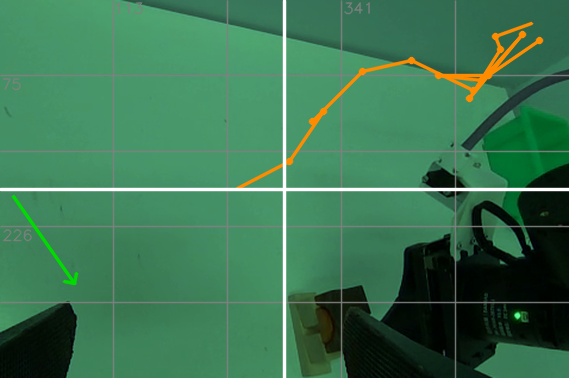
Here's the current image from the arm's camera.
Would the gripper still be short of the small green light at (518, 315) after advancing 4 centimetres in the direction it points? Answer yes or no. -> yes
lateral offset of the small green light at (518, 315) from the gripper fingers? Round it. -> 19 centimetres right, more or less.
